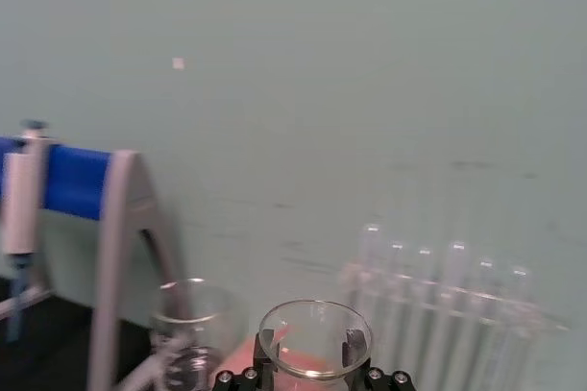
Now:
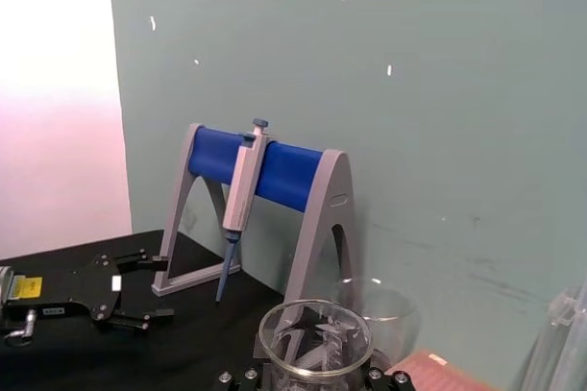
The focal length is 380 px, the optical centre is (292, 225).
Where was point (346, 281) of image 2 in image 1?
[166, 286]
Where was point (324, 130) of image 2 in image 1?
[120, 129]
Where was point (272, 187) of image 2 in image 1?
[61, 197]
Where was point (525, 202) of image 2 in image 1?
[314, 185]
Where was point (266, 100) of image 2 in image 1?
[48, 97]
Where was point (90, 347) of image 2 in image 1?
out of view
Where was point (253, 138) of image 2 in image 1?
[26, 143]
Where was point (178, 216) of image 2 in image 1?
out of view
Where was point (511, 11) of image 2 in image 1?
[277, 10]
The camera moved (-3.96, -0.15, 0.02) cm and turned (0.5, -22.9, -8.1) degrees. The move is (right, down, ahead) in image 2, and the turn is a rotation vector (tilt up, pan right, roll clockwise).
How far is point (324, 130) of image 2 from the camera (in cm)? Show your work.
Match in image 1: (120, 129)
Lens distortion: small
Corrected for the turn = (120, 129) rotated by (-0.5, 22.9, 8.1) degrees = (295, 129)
Shift in x = 295 - 324 = -29 px
Pixels from centre = 295 - 292 = 3 px
Depth = (focal length × move right - pixels from centre × move ahead) / shift = (380 × (-3.96) - 3 × 0.02) / (-29) = (-1504.8 - 0.06) / (-29) = -1504.86 / (-29) = 51.9 cm
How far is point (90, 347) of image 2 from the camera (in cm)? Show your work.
Match in image 1: out of view, so can't triangulate
Depth ≈ 48.5 cm
